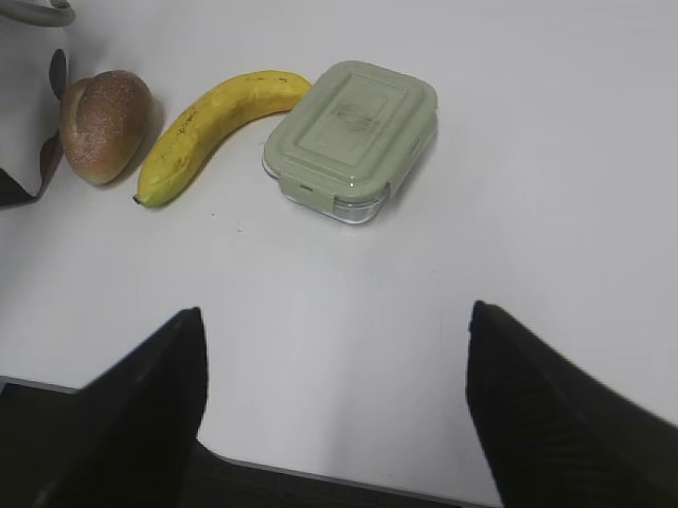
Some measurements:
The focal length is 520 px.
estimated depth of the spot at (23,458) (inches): 2.6
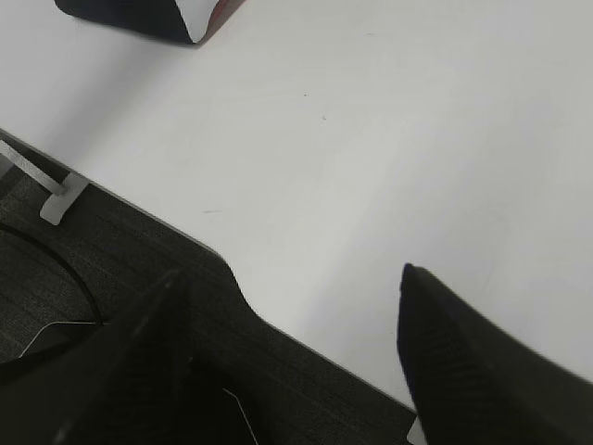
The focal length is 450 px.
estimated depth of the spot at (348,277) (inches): 12.4
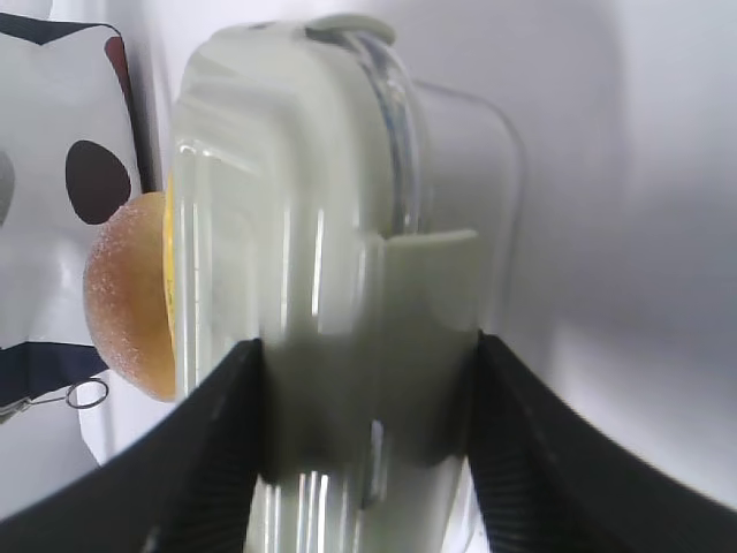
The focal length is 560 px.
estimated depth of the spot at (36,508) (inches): 2.5
